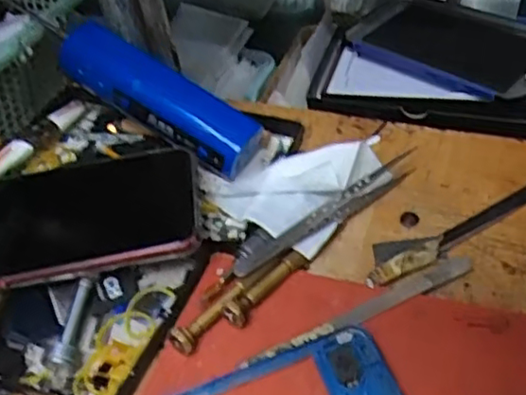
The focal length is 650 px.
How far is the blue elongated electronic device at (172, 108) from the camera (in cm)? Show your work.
Endpoints: (63, 39), (252, 157)
True size ≈ 13.9 cm
Size in the image = √((252 - 63)² + (157 - 39)²) = 223 px
Distance from the camera = focal length · true size / size in the image = 650 · 13.9 / 223 = 40.5 cm
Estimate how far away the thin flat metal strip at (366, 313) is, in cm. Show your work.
Endpoints: (242, 368), (467, 256)
True size ≈ 12.5 cm
Size in the image = √((467 - 242)² + (368 - 256)²) = 251 px
Distance from the camera = focal length · true size / size in the image = 650 · 12.5 / 251 = 32.4 cm
